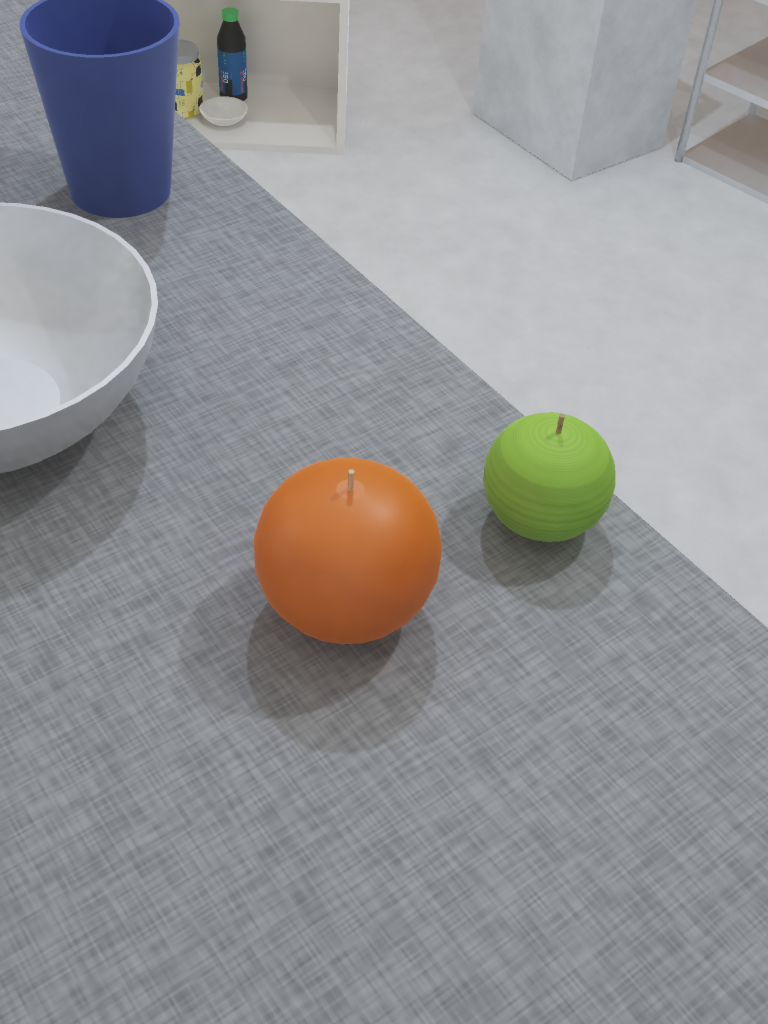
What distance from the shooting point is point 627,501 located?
1.584 metres

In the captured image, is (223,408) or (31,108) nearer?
(223,408)

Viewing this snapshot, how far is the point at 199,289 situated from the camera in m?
0.703

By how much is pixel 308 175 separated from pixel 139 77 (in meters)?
1.463

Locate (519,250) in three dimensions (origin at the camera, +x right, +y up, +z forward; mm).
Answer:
(223, 431, 1975)

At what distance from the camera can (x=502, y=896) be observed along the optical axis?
1.479 feet

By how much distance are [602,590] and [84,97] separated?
404 mm

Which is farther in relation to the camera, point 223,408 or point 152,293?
point 223,408

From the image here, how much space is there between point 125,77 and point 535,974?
51.8 cm

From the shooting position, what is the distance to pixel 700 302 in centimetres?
190.0

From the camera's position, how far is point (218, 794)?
474 millimetres

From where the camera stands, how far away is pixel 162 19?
71.7 cm

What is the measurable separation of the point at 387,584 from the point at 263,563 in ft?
0.176

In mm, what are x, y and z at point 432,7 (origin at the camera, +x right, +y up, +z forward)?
(105, 1095, 2599)

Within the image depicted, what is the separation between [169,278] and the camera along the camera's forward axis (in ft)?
2.325

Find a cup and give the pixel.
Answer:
(108, 97)

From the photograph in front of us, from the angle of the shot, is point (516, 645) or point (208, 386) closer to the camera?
point (516, 645)

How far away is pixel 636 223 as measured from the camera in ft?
6.722
